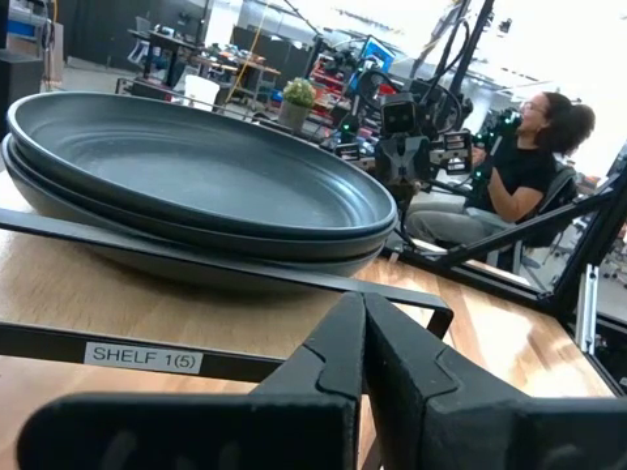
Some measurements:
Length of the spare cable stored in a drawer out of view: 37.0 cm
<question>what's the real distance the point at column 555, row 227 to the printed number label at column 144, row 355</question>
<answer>76.7 cm</answer>
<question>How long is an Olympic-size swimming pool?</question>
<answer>50 metres</answer>
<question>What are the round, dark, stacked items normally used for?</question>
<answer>They are normally used for serving and eating food.</answer>
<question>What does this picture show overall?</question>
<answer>A black gripper is in front of a stack of dark plates on a small labelled shelf, with a seated person and robotic equipment in a workshop behind.</answer>
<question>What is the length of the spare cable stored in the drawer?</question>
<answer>37.0 cm</answer>
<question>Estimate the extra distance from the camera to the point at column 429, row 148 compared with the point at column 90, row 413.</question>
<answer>53.5 cm</answer>
